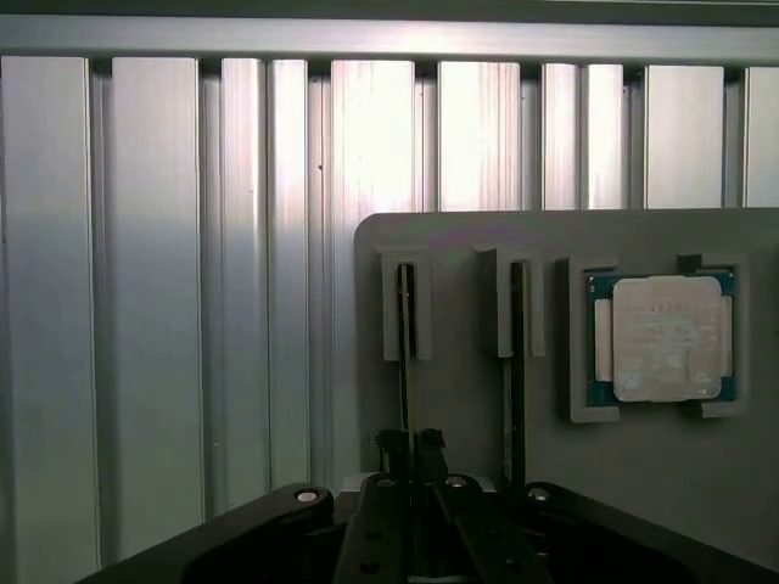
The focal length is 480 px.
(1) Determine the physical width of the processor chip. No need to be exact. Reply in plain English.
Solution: About 4 cm.
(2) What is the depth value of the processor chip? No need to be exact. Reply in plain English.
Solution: The depth is 16 cm.
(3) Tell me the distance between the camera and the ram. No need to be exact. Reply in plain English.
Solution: Approximately 15 cm.
